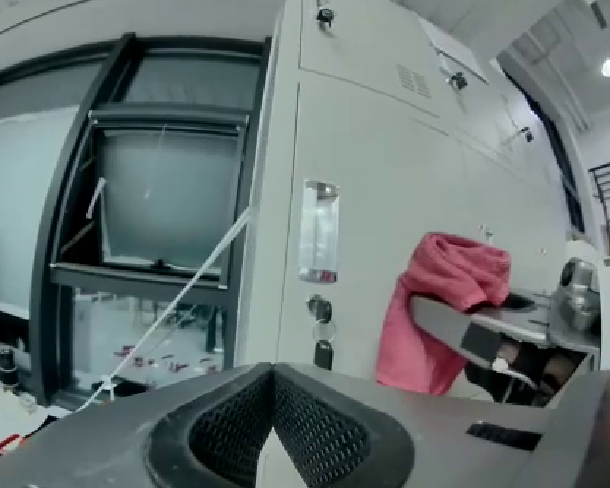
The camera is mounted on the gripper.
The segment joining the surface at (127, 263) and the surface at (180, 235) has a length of 14 inches.
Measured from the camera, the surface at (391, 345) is 6 inches away.
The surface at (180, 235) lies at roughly 41 inches from the camera.
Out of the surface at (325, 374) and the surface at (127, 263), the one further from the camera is the surface at (127, 263).
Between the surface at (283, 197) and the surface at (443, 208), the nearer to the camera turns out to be the surface at (283, 197).
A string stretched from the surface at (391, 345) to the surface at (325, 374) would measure 3 inches.
